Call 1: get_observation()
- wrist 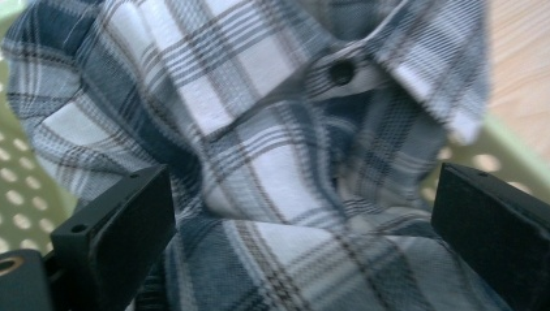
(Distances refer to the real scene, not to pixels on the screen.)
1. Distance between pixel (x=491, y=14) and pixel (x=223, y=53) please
It's about 277 mm.
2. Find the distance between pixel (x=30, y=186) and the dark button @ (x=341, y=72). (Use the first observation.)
They're about 190 mm apart.
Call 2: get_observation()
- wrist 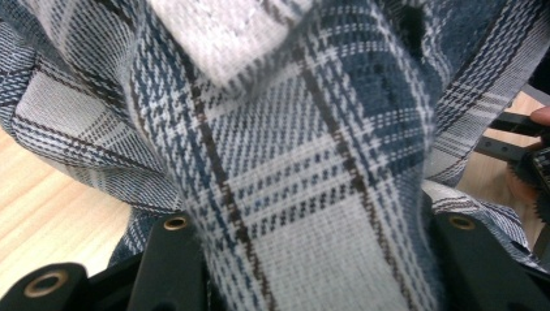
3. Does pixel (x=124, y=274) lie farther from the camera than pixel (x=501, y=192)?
no
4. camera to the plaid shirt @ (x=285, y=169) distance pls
The depth is 57 mm.
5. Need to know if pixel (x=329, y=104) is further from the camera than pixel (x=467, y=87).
no
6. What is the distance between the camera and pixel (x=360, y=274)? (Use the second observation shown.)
Roughly 57 mm from the viewpoint.
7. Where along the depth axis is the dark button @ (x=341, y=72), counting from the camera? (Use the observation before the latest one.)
Approximately 114 mm.
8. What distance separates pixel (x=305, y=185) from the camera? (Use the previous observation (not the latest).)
It's about 92 mm away.
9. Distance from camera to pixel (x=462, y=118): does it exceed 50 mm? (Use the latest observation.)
yes
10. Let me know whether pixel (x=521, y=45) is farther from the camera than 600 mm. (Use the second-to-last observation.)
no
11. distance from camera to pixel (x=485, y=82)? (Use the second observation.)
Estimated at 81 mm.
